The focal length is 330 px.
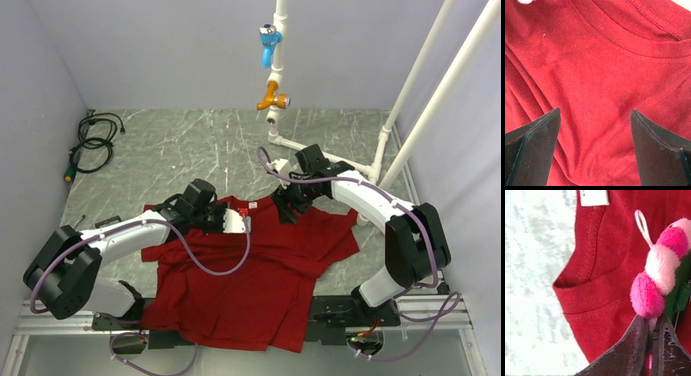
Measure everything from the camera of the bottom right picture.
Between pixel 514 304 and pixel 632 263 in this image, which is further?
pixel 514 304

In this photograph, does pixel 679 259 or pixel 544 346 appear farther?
pixel 544 346

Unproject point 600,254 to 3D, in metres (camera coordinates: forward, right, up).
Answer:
(0.211, 0.003, 0.017)

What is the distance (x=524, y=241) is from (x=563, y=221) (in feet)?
0.15

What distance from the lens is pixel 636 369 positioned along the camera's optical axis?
8.5 cm

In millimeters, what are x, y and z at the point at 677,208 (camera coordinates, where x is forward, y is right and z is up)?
(194, 48, 45)

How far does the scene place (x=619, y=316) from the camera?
0.20m

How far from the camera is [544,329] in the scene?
0.28m

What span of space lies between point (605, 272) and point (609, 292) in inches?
0.48

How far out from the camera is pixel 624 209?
8.25 inches

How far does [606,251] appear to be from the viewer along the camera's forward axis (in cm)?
21.2

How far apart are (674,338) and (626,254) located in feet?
0.34

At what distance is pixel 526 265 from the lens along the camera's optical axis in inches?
11.20

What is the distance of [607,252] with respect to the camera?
211 millimetres

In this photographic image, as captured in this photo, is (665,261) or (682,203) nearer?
(665,261)

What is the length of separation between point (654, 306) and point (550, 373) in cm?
17.9

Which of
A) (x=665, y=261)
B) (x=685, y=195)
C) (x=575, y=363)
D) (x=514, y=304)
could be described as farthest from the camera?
(x=514, y=304)

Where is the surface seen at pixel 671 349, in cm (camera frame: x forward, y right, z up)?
(9.8, 2.2, -2.0)

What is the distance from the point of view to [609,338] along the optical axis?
20.2 cm

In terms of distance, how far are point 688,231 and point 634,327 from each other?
1.90 inches

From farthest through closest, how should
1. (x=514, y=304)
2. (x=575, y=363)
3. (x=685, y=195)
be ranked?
1. (x=514, y=304)
2. (x=575, y=363)
3. (x=685, y=195)

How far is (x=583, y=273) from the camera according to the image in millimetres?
205

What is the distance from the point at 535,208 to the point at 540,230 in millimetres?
18
